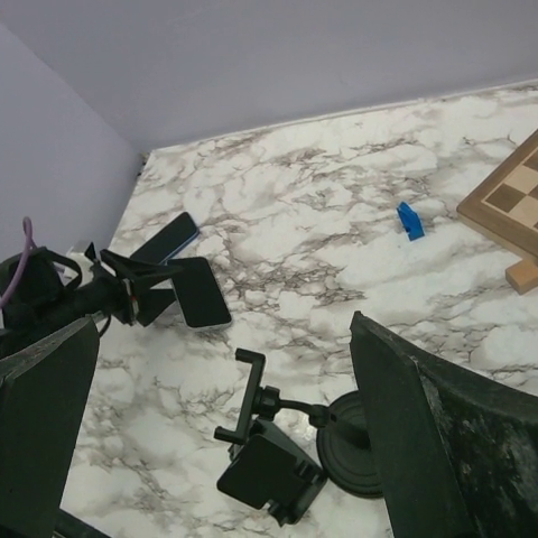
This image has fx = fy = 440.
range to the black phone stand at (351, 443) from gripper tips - 39.1 centimetres
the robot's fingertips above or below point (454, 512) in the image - above
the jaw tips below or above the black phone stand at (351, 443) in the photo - above
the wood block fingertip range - 43.2 centimetres
